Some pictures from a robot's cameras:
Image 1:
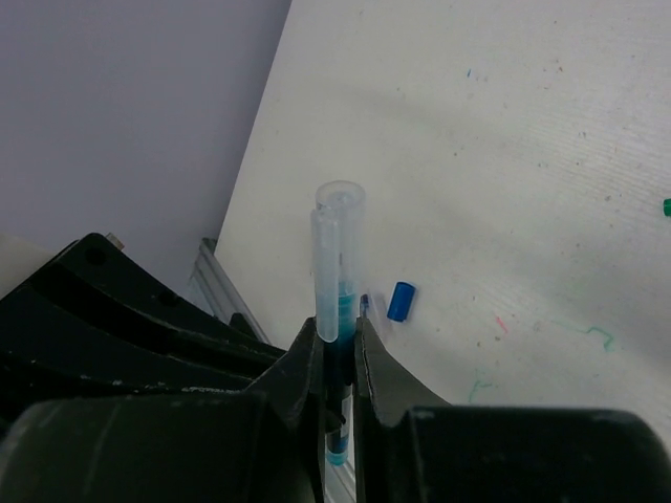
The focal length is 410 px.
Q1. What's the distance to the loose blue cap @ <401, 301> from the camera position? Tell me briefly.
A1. Estimated at 34.1 cm.

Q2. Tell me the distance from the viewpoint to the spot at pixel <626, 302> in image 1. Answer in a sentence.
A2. It's roughly 22.5 cm from the lens.

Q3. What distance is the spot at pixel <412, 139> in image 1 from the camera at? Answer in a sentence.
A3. The camera is 36.3 cm from the spot at pixel <412, 139> in image 1.

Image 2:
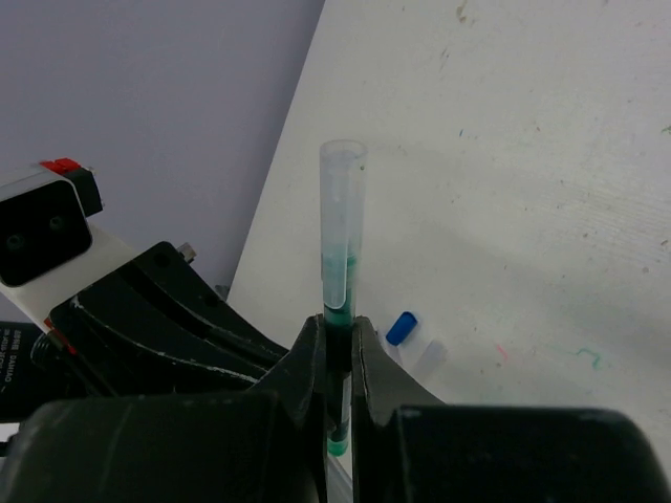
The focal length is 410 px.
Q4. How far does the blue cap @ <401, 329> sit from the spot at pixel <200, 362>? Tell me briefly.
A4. Around 23.6 cm.

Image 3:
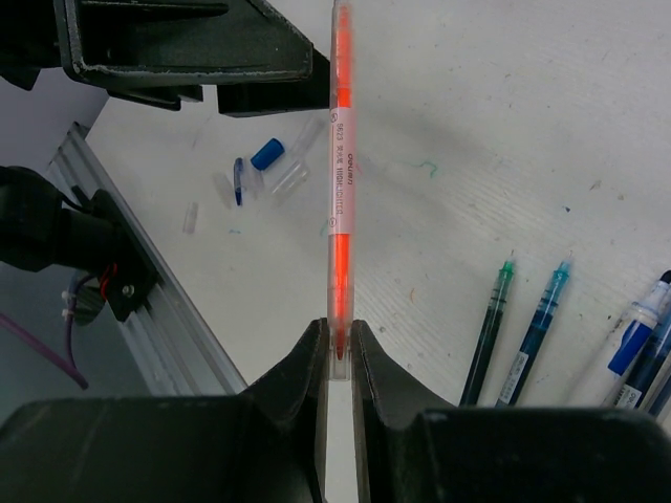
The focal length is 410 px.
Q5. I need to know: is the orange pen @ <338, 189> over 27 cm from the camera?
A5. no

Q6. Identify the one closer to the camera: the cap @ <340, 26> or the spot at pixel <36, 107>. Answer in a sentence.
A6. The cap @ <340, 26> is nearer the lens.

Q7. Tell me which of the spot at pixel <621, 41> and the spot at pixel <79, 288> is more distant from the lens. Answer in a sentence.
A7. The farther one is the spot at pixel <79, 288>.

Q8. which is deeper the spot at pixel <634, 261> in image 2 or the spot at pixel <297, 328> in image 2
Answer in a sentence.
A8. That would be the spot at pixel <297, 328> in image 2.

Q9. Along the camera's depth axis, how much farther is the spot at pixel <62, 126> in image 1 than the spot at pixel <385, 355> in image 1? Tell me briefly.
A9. by 43.2 cm

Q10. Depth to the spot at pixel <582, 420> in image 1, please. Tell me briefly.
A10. Close to 3.3 cm.

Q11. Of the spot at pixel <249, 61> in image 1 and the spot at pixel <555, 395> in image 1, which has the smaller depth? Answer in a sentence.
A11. The spot at pixel <555, 395> in image 1 is nearer.

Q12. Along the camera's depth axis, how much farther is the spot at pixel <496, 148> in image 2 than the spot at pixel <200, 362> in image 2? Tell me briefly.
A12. Something like 17.4 cm.

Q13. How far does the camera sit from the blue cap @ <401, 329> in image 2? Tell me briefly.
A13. 37.5 cm from the camera.

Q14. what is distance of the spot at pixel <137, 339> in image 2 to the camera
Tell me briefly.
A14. Maybe 17.1 cm.

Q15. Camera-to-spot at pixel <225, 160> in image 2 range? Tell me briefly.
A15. 67.9 cm from the camera.

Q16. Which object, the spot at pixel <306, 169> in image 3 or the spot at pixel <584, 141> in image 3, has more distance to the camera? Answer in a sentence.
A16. The spot at pixel <306, 169> in image 3 lies farther out.

